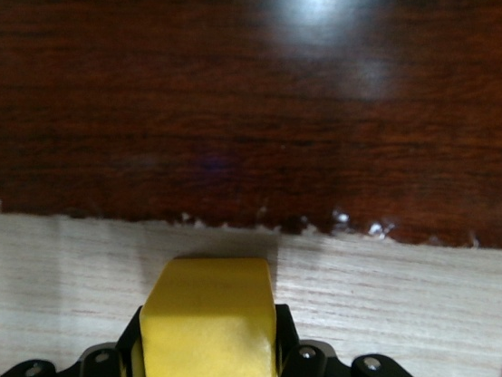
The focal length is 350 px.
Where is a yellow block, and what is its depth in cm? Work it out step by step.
Pixel: (207, 316)
Opposite edges: (142, 334), (275, 334)
Size in the image = 275 − 142 = 133 px
True size ≈ 4.8 cm
Depth = focal length × true size ÷ size in the image = 350 × 4.8 ÷ 133 = 12.6 cm
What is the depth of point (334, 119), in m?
0.14
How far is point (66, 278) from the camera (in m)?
0.18
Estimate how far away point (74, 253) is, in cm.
17.3
